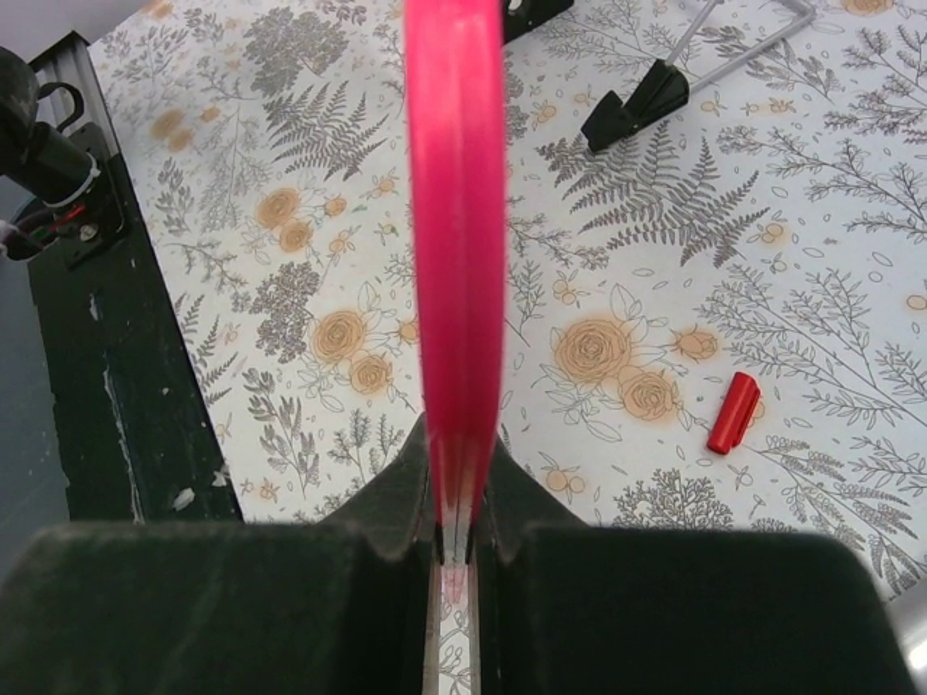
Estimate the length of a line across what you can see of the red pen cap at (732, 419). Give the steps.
Real span: about 4.2 cm
Endpoints: (719, 452), (750, 377)
Span in the image = sqrt((750 - 719)^2 + (452 - 377)^2) = 81 px
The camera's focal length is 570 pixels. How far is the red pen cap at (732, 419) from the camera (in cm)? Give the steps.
Depth = focal length * real span / span in the image = 570 * 4.2 / 81 = 29.6 cm
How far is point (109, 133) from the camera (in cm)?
60.0
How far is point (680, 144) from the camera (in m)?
0.37
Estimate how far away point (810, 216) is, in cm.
31.9
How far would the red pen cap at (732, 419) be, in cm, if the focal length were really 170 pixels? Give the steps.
Depth = focal length * real span / span in the image = 170 * 4.2 / 81 = 8.8 cm
